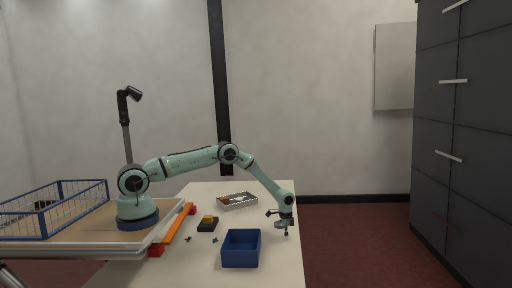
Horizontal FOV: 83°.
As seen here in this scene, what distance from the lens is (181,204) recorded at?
56.93 inches

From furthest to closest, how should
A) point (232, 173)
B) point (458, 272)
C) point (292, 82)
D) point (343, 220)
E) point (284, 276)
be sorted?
point (232, 173) → point (292, 82) → point (343, 220) → point (458, 272) → point (284, 276)

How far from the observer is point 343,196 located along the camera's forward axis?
3.77 meters

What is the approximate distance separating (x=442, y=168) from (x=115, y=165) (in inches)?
153.68

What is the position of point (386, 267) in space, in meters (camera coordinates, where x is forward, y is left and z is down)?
(2.402, -1.085, 1.027)

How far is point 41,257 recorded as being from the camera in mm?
1100

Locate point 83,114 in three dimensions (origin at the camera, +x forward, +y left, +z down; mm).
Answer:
(3988, 2381, -407)

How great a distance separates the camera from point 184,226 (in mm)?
1669

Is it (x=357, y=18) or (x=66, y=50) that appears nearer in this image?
(x=357, y=18)

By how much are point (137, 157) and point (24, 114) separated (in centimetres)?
171.8

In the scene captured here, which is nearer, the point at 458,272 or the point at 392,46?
the point at 458,272

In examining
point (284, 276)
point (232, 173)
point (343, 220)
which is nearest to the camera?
point (284, 276)

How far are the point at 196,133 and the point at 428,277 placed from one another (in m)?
2.94

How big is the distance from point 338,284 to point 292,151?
1.87 meters

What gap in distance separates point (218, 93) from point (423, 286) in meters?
2.91

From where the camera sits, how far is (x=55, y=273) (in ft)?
8.46

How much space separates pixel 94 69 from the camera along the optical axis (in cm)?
386.1

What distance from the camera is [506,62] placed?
162.7 centimetres

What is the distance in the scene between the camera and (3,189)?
3768 millimetres

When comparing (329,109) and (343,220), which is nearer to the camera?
(343,220)

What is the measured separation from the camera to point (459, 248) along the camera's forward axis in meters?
2.14

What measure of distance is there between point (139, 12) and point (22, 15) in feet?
5.29

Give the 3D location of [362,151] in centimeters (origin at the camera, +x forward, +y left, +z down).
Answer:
(372.6, -137.3, 9.7)
